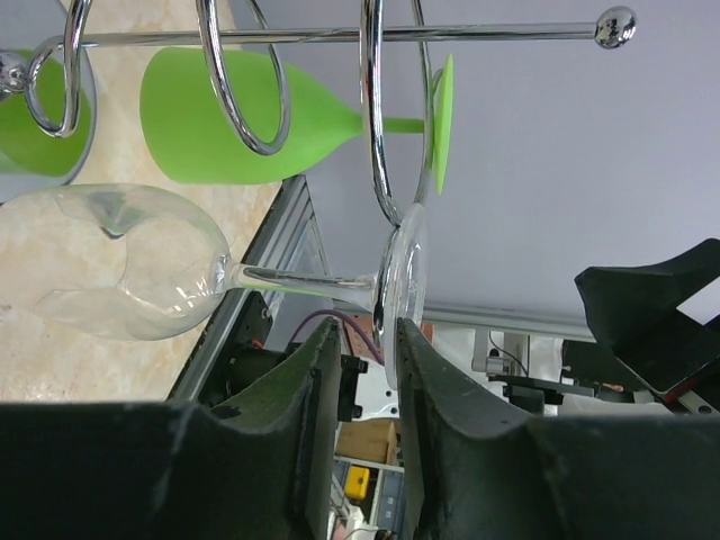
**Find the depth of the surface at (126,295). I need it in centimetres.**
Approx. 17.6cm.

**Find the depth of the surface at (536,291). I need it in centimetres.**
Approx. 75.4cm.

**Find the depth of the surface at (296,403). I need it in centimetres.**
Approx. 7.8cm.

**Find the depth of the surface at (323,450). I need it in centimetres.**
Approx. 9.4cm.

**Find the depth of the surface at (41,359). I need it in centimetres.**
Approx. 28.0cm.

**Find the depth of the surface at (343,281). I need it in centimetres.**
Approx. 16.8cm.

